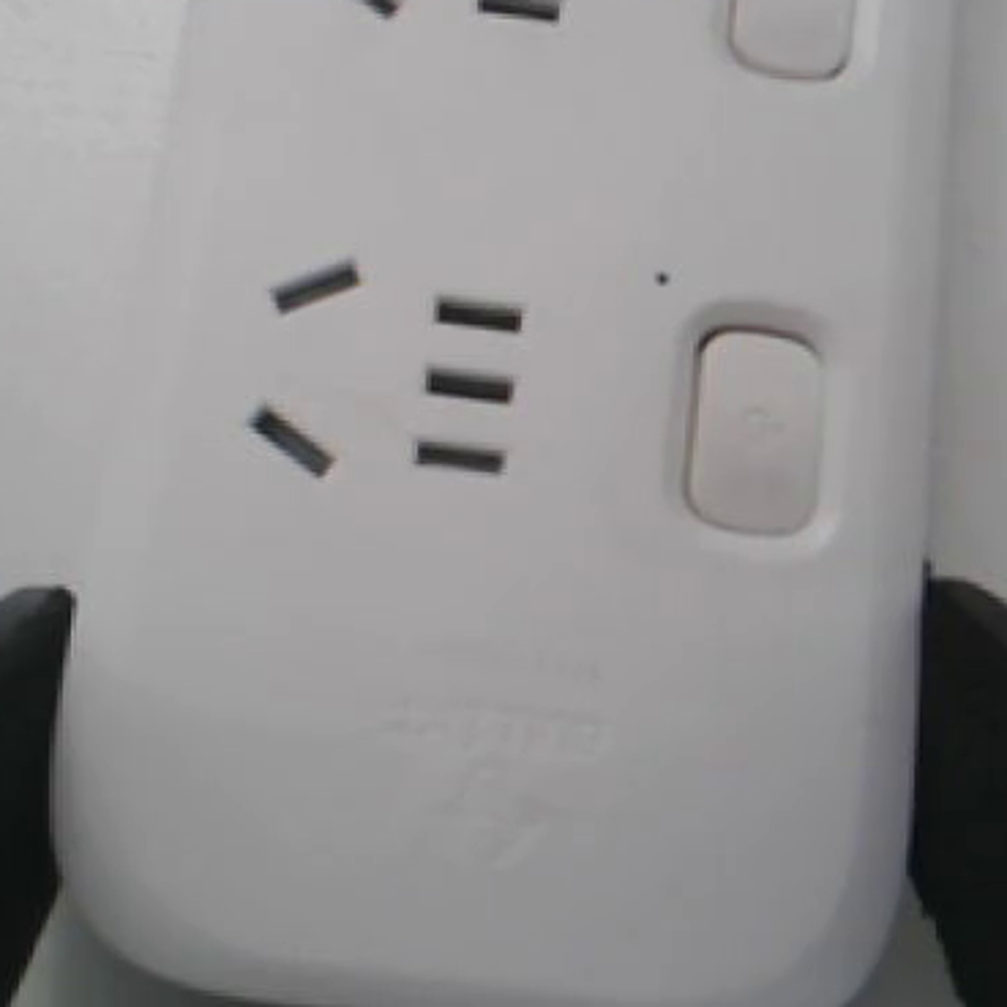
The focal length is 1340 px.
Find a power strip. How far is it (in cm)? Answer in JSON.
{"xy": [489, 705], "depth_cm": 10.4}
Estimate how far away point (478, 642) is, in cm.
10.5
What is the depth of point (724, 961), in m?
0.10
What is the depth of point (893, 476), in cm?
11.2
